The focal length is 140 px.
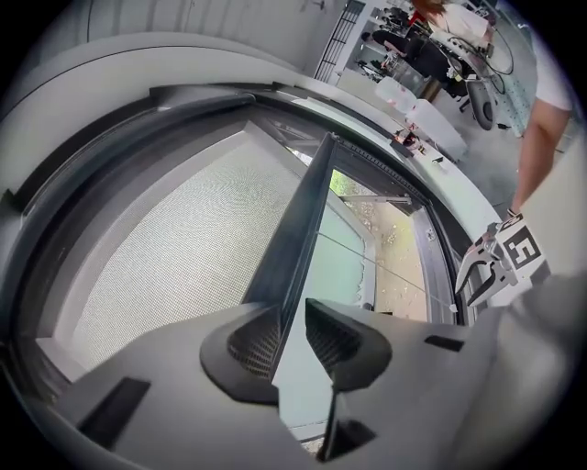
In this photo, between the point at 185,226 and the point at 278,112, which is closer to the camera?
the point at 185,226

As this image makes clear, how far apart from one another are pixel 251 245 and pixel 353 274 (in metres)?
0.389

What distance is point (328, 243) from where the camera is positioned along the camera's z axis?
477 millimetres

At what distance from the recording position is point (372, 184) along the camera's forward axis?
0.485 m

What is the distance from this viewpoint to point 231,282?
0.263 metres

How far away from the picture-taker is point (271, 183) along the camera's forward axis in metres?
0.428

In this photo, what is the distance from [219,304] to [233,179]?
0.312 meters

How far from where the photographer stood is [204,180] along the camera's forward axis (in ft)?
0.996

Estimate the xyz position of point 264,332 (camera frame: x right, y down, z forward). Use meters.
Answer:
(-0.019, 0.069, 0.084)

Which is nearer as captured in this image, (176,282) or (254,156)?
(176,282)

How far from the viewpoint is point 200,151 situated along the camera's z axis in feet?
0.955

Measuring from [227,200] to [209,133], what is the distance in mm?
185

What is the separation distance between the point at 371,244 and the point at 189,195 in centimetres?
72.7

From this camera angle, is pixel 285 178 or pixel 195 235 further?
pixel 285 178

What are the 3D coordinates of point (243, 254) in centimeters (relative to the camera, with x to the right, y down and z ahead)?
(-10.8, 4.8, 30.0)

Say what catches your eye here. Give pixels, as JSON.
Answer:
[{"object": "mesh fabric", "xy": [174, 257]}, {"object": "bar", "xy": [298, 229]}]

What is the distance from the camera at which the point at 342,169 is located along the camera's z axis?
0.488 m

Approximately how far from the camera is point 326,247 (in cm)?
46.3
